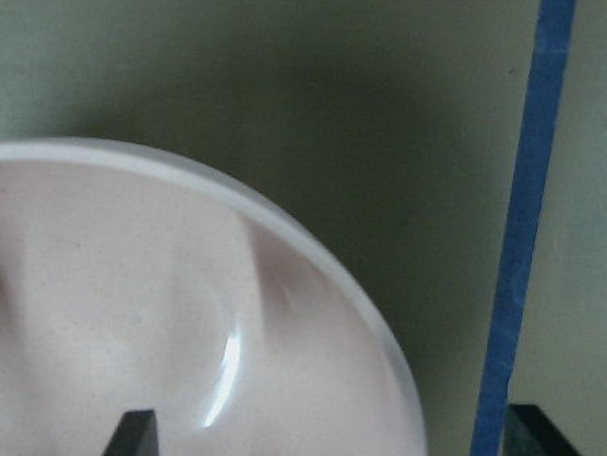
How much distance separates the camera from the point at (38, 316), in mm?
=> 185
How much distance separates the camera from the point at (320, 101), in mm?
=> 172
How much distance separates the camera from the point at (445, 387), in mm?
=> 209
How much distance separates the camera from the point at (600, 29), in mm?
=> 170
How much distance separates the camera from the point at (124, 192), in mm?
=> 171
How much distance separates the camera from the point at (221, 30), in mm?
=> 164
